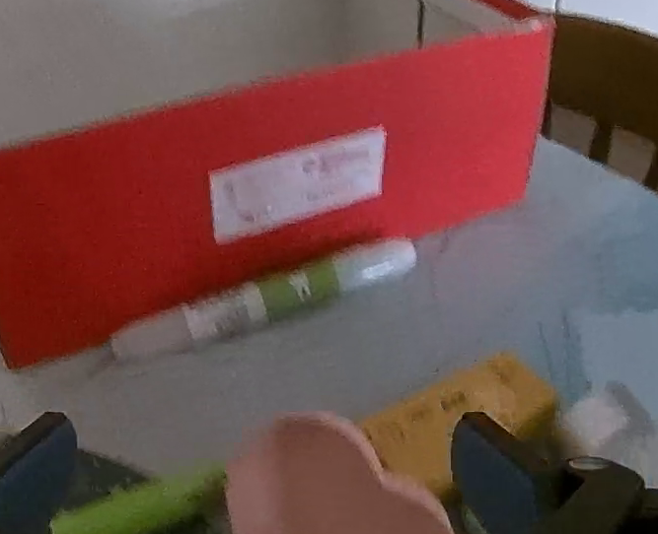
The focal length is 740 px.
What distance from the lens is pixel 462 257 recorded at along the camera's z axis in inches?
13.66

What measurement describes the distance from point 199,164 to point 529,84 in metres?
0.16

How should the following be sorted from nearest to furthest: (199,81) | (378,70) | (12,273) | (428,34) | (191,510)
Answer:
(191,510)
(12,273)
(378,70)
(428,34)
(199,81)

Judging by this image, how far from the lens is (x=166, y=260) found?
289 mm

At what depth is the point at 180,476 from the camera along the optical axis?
23.7cm

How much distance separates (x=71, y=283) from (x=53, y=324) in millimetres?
22

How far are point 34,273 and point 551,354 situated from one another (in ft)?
0.69

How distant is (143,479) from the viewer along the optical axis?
0.824 ft

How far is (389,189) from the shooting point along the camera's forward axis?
32.5 centimetres

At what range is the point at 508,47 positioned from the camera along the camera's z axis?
1.003 feet

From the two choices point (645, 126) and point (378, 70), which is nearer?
point (378, 70)

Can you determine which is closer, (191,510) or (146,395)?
(191,510)

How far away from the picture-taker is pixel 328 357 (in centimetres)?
29.9

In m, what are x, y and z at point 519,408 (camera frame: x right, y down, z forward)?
(0.064, 0.048, 0.240)

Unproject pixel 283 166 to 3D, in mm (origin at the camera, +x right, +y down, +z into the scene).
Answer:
(-18, -39, 288)

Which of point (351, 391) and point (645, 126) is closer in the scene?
point (351, 391)

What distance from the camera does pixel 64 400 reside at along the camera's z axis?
0.28 metres

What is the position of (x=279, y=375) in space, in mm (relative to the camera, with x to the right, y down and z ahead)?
(-19, 43, 291)

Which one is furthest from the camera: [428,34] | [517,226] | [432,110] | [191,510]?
[428,34]

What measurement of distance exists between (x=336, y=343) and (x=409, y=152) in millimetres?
88

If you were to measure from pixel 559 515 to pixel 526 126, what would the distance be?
284mm

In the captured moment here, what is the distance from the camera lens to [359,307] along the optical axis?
321 millimetres

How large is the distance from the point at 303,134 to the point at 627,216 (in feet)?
0.64
